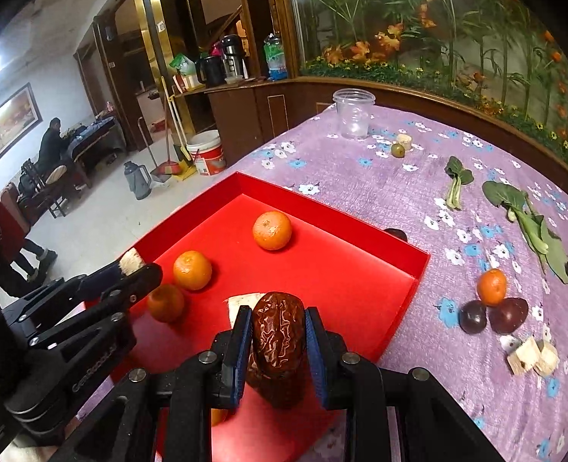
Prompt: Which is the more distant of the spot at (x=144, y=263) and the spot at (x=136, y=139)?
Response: My answer is the spot at (x=136, y=139).

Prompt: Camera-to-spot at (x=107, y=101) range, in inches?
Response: Depth: 102.0 inches.

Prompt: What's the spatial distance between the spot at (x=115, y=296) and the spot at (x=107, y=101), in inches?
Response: Roughly 171.1 inches.

